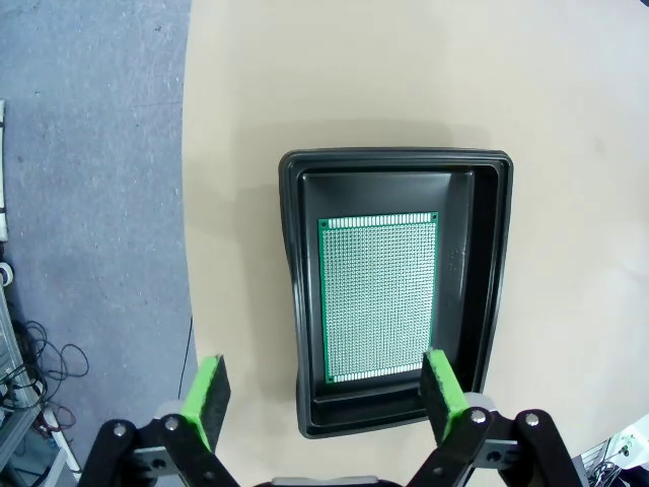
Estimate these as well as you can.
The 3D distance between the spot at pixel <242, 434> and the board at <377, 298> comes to 0.15 m.
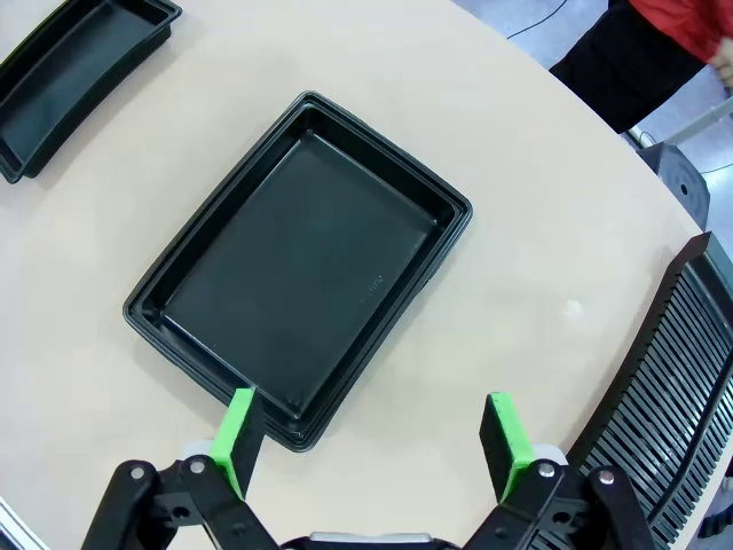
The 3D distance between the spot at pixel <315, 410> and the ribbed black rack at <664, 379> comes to 0.28 m.
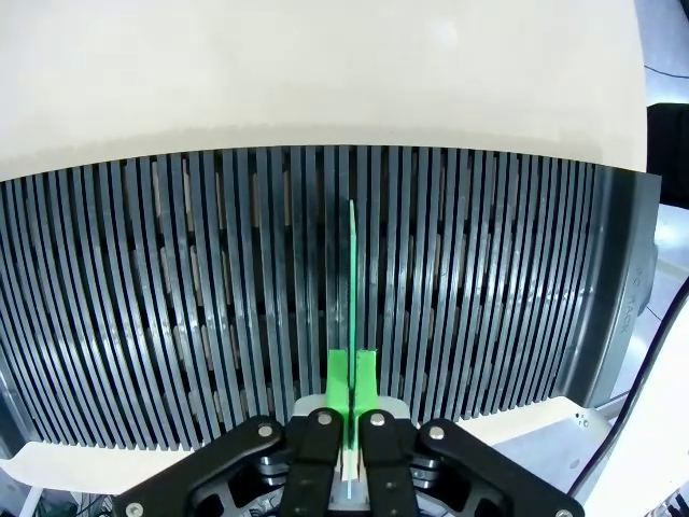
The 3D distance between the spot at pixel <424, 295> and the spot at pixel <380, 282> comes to 0.03 m.
